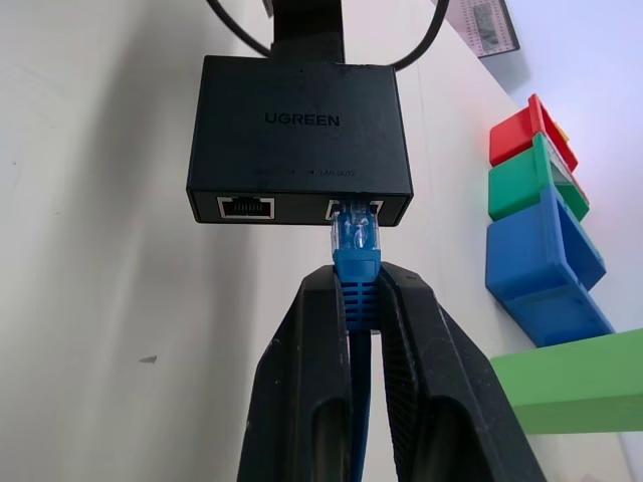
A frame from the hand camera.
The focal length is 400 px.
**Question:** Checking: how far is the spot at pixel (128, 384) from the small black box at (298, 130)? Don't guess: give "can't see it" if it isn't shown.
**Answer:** 4.9 inches.

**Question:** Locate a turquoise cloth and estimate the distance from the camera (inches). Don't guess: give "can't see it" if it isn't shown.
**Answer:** can't see it

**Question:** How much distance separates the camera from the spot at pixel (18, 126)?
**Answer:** 6.7 inches.

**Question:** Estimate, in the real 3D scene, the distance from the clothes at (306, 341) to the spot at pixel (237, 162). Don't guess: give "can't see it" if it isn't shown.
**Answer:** can't see it

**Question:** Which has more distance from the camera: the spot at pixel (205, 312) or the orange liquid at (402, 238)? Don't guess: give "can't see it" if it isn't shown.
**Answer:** can't see it

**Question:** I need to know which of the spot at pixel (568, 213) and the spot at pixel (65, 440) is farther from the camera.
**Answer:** The spot at pixel (568, 213).

